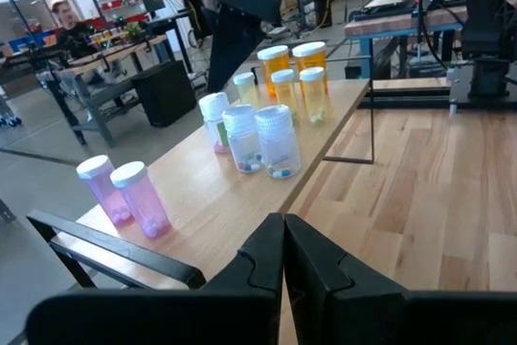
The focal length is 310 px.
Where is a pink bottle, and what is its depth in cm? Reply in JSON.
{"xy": [130, 180], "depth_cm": 22.9}
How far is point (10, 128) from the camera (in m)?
4.038
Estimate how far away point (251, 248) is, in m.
0.077
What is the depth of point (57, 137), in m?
3.657
